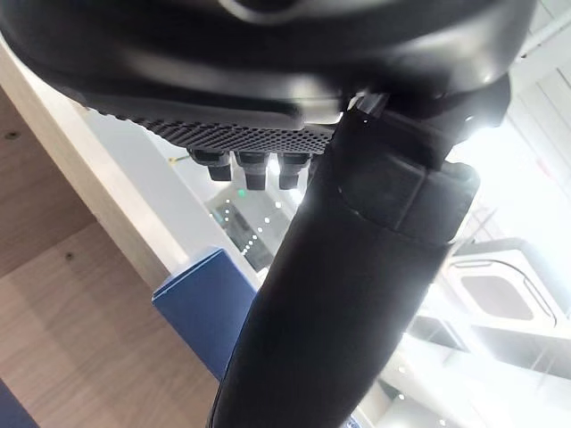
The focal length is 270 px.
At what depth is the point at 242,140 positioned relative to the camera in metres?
0.095

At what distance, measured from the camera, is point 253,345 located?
0.063m

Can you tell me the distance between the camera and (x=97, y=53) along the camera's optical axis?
0.040 meters

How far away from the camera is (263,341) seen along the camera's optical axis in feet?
0.202

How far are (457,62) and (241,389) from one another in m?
0.081

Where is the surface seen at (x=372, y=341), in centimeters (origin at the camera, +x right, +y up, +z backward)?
(1.7, -2.5, -5.8)

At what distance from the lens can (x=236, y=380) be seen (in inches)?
2.68

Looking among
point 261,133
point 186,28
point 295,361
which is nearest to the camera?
point 186,28

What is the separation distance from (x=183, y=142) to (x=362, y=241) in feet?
0.232

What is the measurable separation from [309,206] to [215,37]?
32 millimetres

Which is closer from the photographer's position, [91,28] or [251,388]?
[91,28]

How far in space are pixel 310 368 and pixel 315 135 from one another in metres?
0.070

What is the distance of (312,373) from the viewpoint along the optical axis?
0.060 meters

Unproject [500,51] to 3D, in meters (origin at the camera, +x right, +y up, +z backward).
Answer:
(0.032, 0.027, -0.041)

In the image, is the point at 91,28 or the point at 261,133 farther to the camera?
the point at 261,133

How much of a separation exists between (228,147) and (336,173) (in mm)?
68

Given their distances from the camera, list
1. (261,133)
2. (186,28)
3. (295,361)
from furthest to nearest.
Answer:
(261,133) > (295,361) > (186,28)

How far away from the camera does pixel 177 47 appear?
0.128 ft

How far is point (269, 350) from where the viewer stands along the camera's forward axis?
2.42 inches

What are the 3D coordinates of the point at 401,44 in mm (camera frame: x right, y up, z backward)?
(15, 27, -39)

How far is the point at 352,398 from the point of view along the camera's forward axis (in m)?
0.061

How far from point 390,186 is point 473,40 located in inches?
0.94

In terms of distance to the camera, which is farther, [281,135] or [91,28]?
[281,135]
